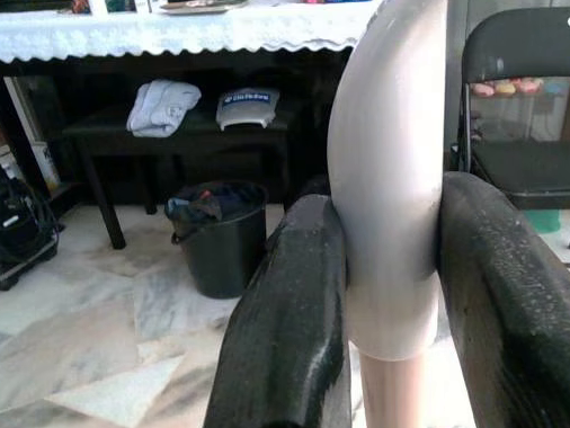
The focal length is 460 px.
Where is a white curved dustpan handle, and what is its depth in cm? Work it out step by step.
Location: (384, 153)
Endpoints: (329, 137), (441, 154)
Size in the image = sqrt((441 - 329)^2 + (154 - 137)^2) = 113 px
Physical size: about 2.1 cm
Distance from the camera = focal length * physical size / size in the image = 460 * 2.1 / 113 = 8.5 cm
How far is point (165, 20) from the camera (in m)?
1.23
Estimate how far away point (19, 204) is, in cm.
134.1
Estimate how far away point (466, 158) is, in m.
1.09
